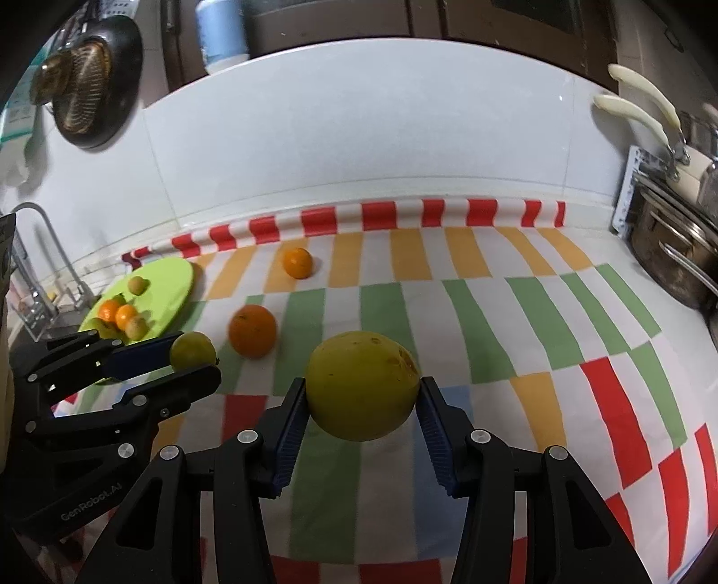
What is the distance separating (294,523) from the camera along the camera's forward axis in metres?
0.12

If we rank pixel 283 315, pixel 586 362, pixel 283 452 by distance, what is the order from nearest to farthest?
pixel 283 452, pixel 586 362, pixel 283 315

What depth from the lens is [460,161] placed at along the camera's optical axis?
0.30 meters

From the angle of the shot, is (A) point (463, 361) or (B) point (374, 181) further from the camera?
(B) point (374, 181)

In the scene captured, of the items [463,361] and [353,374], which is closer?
[353,374]

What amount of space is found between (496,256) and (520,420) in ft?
0.63

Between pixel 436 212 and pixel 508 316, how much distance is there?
0.549ft

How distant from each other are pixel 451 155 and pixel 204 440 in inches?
15.22

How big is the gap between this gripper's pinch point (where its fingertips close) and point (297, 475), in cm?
7.5

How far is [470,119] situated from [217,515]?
15.27 inches

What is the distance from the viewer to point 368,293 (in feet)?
0.83

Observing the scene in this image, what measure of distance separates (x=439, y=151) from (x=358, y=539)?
379mm

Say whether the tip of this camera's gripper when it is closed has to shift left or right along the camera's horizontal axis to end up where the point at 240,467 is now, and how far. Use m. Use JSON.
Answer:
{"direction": "left", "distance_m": 0.035}

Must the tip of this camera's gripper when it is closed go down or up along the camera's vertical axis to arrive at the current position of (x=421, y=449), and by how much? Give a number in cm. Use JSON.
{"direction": "down", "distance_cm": 4.7}

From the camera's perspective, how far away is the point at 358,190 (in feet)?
1.07

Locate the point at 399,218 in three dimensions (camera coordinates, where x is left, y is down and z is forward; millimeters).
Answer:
(-45, -113, 330)

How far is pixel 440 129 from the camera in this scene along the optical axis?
0.27m

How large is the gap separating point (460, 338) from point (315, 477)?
14.5cm

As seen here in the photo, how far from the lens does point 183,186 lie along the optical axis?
0.30 metres

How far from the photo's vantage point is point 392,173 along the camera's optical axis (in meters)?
0.31

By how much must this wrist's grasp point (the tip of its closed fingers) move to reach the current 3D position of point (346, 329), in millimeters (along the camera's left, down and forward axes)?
(15, -20, 96)

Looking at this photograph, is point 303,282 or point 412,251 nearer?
point 303,282

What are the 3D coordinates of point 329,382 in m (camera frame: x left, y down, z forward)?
(0.013, 0.028, 0.102)

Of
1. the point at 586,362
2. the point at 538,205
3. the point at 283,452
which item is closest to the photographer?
the point at 283,452

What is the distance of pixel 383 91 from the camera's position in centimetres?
24.2

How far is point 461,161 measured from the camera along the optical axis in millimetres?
299

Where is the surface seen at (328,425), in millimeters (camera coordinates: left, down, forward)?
(14, 47, 104)
